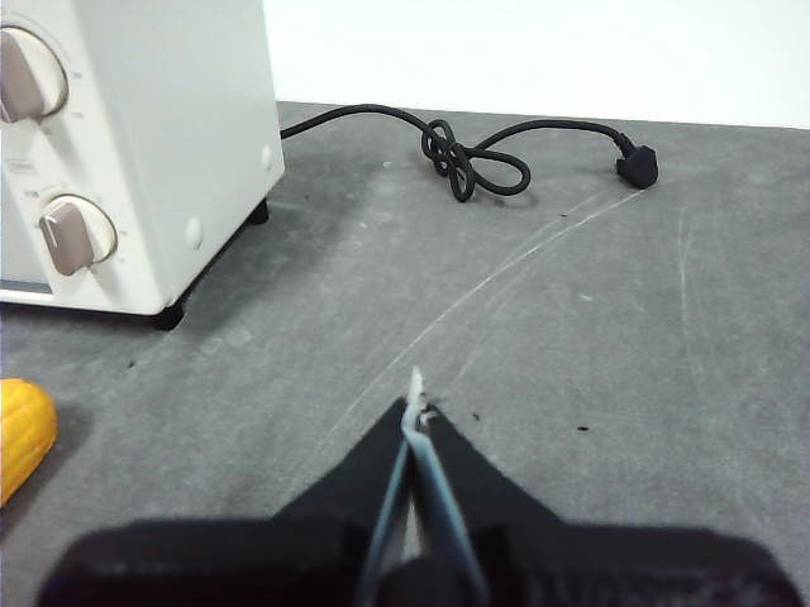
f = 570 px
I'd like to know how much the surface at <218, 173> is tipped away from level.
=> 89°
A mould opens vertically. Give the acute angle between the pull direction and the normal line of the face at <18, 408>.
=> 46°
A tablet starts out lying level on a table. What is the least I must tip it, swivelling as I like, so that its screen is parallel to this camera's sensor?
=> 55°
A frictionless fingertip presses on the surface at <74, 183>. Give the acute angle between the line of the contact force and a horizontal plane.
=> 1°
